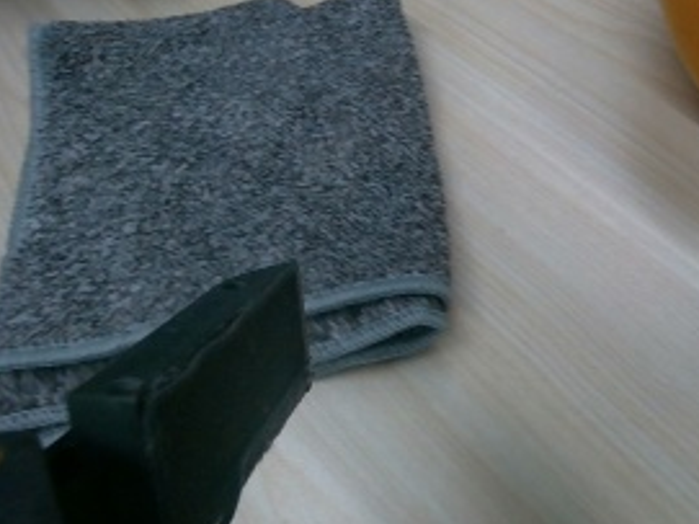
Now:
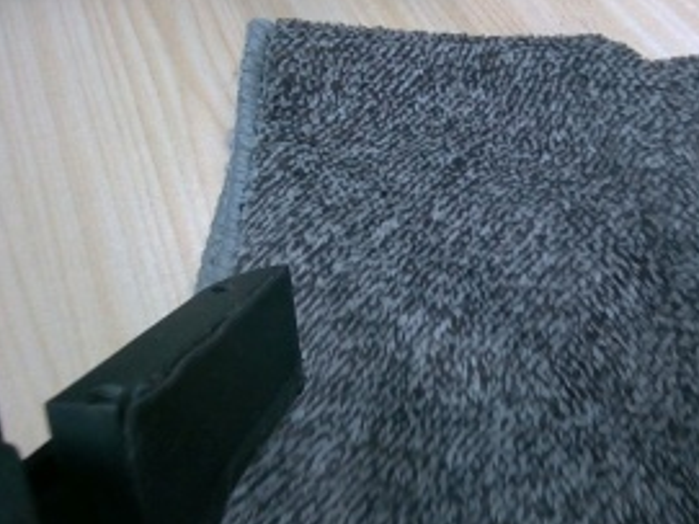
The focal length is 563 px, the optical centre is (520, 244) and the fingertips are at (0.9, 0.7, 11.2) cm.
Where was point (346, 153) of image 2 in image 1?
[115, 95]
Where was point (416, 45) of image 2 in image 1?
[154, 25]
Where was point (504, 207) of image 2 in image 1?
[224, 105]
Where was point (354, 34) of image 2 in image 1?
[109, 25]
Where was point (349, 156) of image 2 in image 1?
[117, 96]
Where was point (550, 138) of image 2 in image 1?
[249, 62]
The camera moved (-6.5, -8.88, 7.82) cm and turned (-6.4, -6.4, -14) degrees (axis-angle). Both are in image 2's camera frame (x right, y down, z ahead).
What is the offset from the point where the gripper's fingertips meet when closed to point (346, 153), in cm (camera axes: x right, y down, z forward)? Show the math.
Match in image 1: (115, 95)
Lens distortion: small
Without the rotation = (115, 95) rotated by (6.4, 6.4, 14) degrees = (241, -47)
Parallax in y = -47 - 153 = -200 px
Pixels from centre = -47 - 244 = -291 px
Depth = (focal length · move down - pixels from centre · move ahead) / parallax = (563 · (-8.88) - (-291) · 7.82) / (-200) = (-4999.44 - (-2275.62)) / (-200) = -2723.82 / (-200) = 13.6 cm
Right of the camera = (x - centre x) · depth / focal length = (346 - 520) · 13.6 / 563 = -4.2 cm
Down from the camera = (y - centre y) · depth / focal length = (153 - 244) · 13.6 / 563 = -2.2 cm
Offset = (right, down, depth) - fingertips = (-4.2, -2.2, 13.6) - (0.9, 0.7, 11.2) = (-5.1, -2.9, 2.4) cm
If I closed now, would that point be between the fingertips? no
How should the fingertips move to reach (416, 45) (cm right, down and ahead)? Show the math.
Match in image 1: (154, 25)
Lens distortion: small
Without the rotation = (154, 25) rotated by (6.4, 6.4, 14) degrees = (289, -111)
Parallax in y = -111 - 45 = -156 px
Pixels from centre = -111 - 244 = -355 px
Depth = (focal length · move down - pixels from centre · move ahead) / parallax = (563 · (-8.88) - (-355) · 7.82) / (-156) = (-4999.44 - (-2776.1)) / (-156) = -2223.34 / (-156) = 14.3 cm
Right of the camera = (x - centre x) · depth / focal length = (416 - 520) · 14.3 / 563 = -2.6 cm
Down from the camera = (y - centre y) · depth / focal length = (45 - 244) · 14.3 / 563 = -5.1 cm
Offset = (right, down, depth) - fingertips = (-2.6, -5.1, 14.3) - (0.9, 0.7, 11.2) = (-3.5, -5.8, 3.1) cm
If I closed now, would that point be between the fingertips? no
